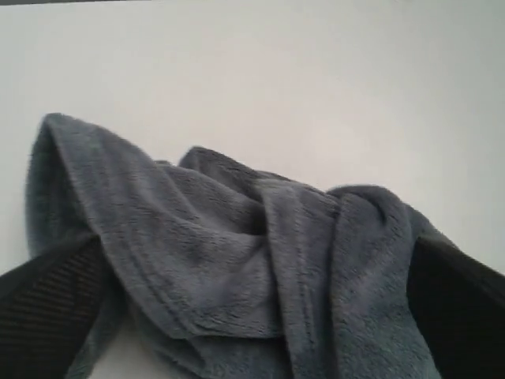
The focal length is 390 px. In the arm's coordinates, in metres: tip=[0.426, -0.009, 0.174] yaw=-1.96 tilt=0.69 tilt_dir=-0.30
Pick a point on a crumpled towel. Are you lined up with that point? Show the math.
Crumpled towel: at (237, 261)
Going straight down, the gripper lands at: (264, 294)
Offset right in the picture: about -0.016 m
Offset up in the picture: about 0.018 m
Picture right, in the arm's axes = (cos(yaw), sin(yaw)) = (cos(-1.96), sin(-1.96)) = (-0.379, -0.925)
Picture up, in the arm's axes = (-sin(yaw), cos(yaw)) = (0.925, -0.379)
Move = offset right * picture right + offset up * picture up = -0.016 * (-0.379, -0.925) + 0.018 * (0.925, -0.379) = (0.023, 0.008) m
Target = tip + move = (0.426, -0.009) + (0.023, 0.008) = (0.449, -0.001) m
Distance to move = sqrt(0.023^2 + 0.008^2) = 0.024 m
Lined up (within 0.02 m)? 0.024 >= 0.02, so no
